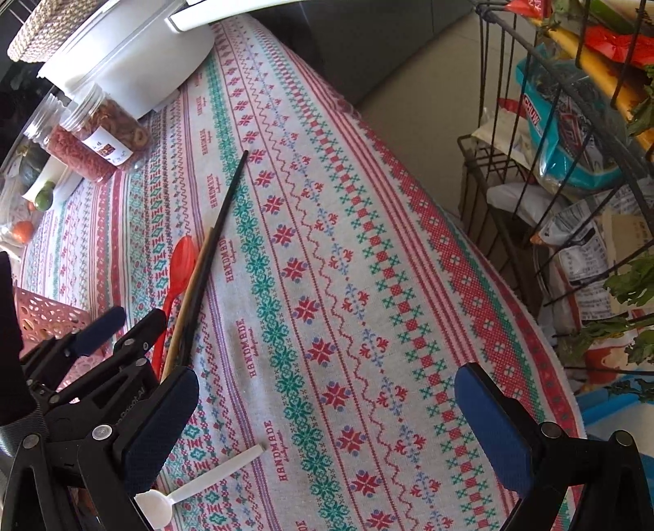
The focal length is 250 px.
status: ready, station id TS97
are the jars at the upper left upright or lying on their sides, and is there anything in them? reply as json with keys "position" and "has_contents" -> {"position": "upright", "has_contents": true}
What distance is the point at (x=384, y=184) from the camera at, in mm? -> 201 mm
Which is further into the scene, the point at (x=495, y=58) or the point at (x=399, y=233)? -> the point at (x=495, y=58)
From this vantage point, how far off is the small white spoon seen at (x=196, y=488), in mm? -> 169 mm
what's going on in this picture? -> two black gripper jaws with dark blue pads reach over a patterned tablecloth with a few utensils on it, with jars at the upper left and a wire rack of groceries on the right.
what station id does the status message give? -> it's TS97
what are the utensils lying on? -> they're on a table covered with a striped, patterned cloth.
Is the point at (x=183, y=97) more in the foreground than the red spoon seen at (x=178, y=266)? Reply YES or NO. -> NO
